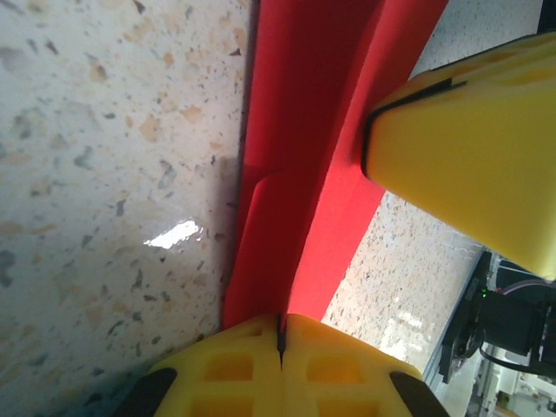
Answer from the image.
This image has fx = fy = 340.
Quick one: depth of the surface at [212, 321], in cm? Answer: I'd estimate 7.9 centimetres.
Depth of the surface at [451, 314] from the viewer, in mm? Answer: It's roughly 360 millimetres from the lens.
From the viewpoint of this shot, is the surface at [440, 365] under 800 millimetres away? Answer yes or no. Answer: yes
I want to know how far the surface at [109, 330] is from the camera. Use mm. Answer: Around 59 millimetres.
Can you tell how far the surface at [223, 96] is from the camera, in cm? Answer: About 6.9 centimetres from the camera.
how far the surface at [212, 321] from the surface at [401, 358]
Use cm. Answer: I'd say 19.3 centimetres.
